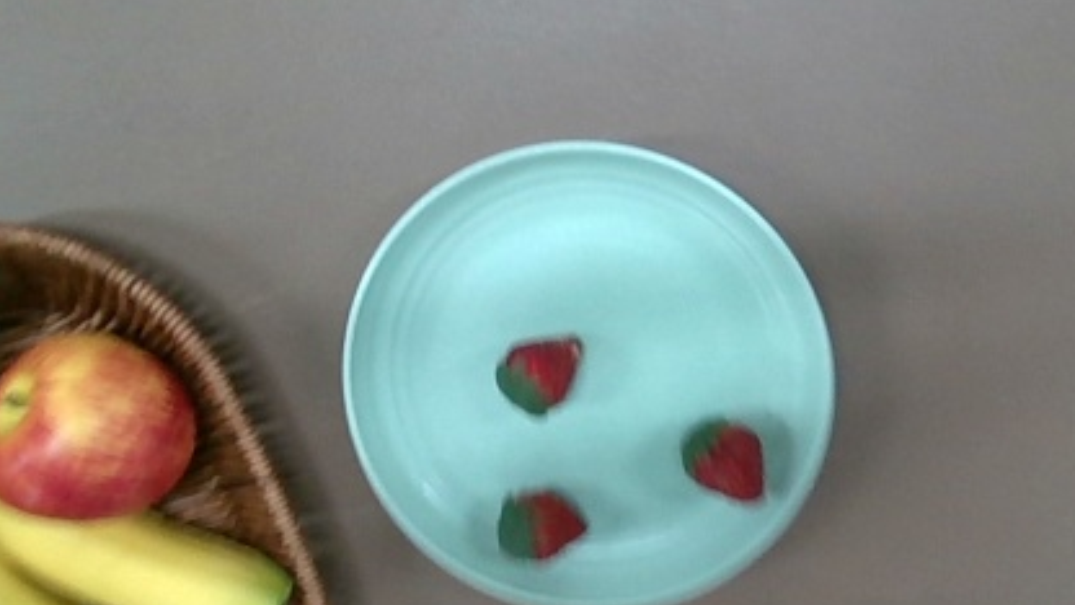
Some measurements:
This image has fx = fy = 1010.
Input: False or true: the plate at 613,246 is not smaller than the red-yellow apple in real life?
Output: true
Input: A point further along the ray from the banana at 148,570 past the strawberry at 722,453 lies on which side of the strawberry at 722,453, left or right?
Output: right
Input: Scanned at equal distance, which of the red-yellow apple or the plate at 613,246 would fill fewer pixels of a time-of-flight sensor's image?
Output: the red-yellow apple
Input: If this camera image were flipped horizontally twice, which side of the red-yellow apple would the strawberry at 722,453 be on: right or left?
Output: right
